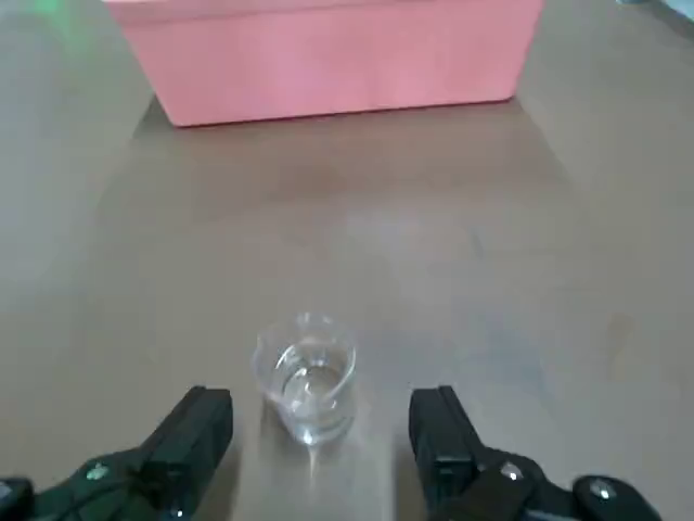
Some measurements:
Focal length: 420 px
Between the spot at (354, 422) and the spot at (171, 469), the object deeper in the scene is the spot at (354, 422).
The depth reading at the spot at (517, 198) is 280 millimetres.
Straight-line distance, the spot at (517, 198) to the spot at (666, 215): 89 millimetres.
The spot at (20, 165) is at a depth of 344 millimetres.
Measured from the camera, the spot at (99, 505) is 85 millimetres away.
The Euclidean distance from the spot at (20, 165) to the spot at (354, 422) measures 351 millimetres.
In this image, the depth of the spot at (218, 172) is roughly 319 millimetres.
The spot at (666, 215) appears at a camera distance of 260 millimetres.
